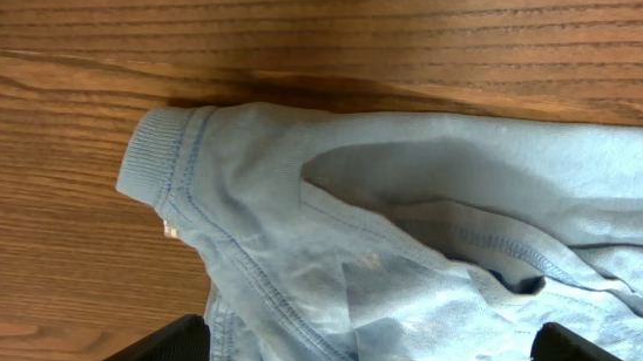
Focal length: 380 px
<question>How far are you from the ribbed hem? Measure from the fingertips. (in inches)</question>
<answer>~4.4 in</answer>
